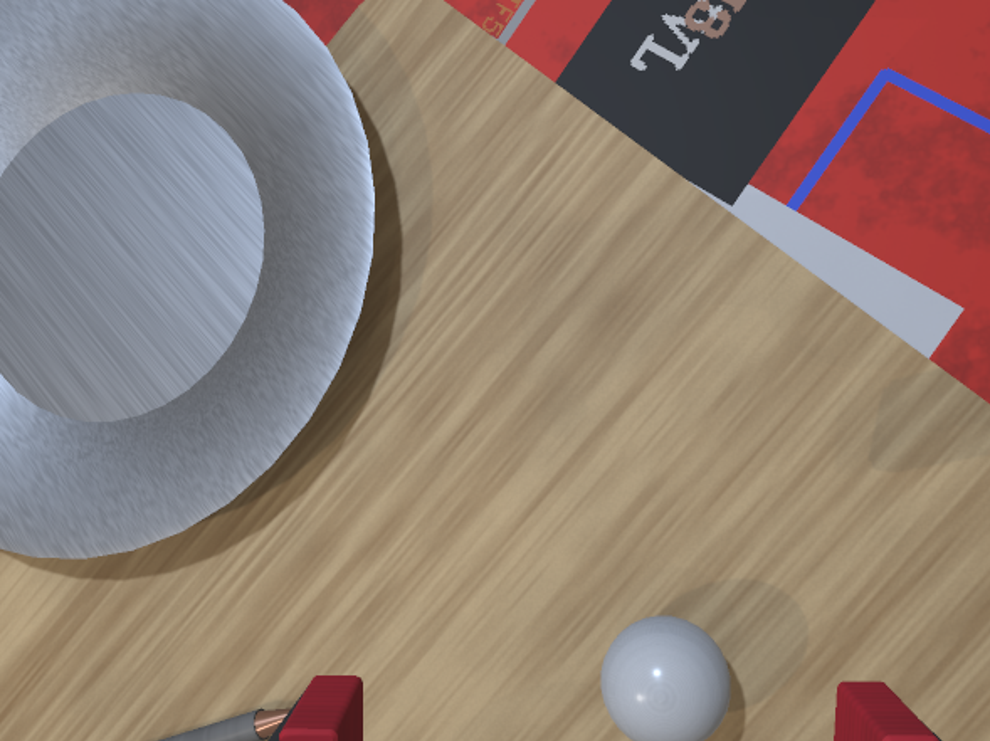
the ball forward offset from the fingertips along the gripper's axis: 5.6 cm
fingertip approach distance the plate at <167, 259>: 13.5 cm
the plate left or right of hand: Left
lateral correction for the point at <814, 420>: Right by 6.0 cm
